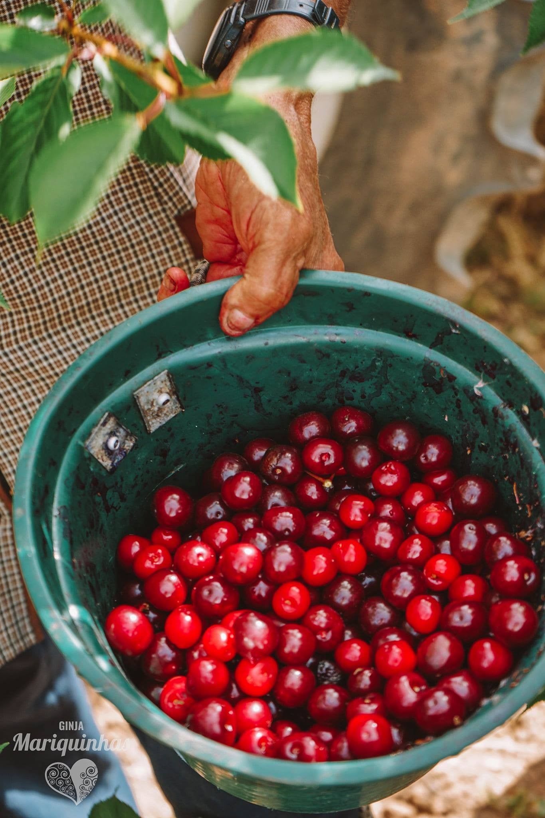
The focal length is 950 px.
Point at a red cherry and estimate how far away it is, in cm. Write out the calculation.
Location: (213, 721)
Opposite edges: (193, 707), (235, 735)
Apparent size = √((235 − 193)² + (735 − 707)²) = 50 px
Actual size ≈ 2.2 cm
Distance = focal length × actual size / apparent size = 950 × 2.2 / 50 = 41.8 cm
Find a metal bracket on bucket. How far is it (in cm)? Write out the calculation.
Location: (109, 441)
Opposite edges: (108, 470), (111, 413)
Apparent size = √((111 − 108)² + (470 − 413)²) = 57 px
Actual size ≈ 2.8 cm
Distance = focal length × actual size / apparent size = 950 × 2.8 / 57 = 46.7 cm
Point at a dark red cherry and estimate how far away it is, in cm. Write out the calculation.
Location: (513, 622)
Opposite edges: (492, 605), (533, 637)
Apparent size = √((533 − 492)² + (637 − 605)²) = 52 px
Actual size ≈ 2.2 cm
Distance = focal length × actual size / apparent size = 950 × 2.2 / 52 = 40.2 cm
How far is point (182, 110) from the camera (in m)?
0.27
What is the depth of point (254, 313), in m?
0.47
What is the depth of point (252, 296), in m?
0.46
